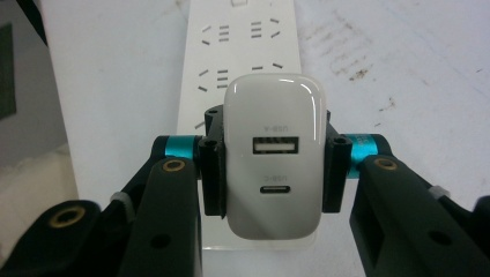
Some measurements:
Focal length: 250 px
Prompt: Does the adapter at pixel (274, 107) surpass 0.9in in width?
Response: yes

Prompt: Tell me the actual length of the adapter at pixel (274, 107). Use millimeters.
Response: 60mm

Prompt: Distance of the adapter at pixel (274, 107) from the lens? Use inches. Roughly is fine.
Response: 3in

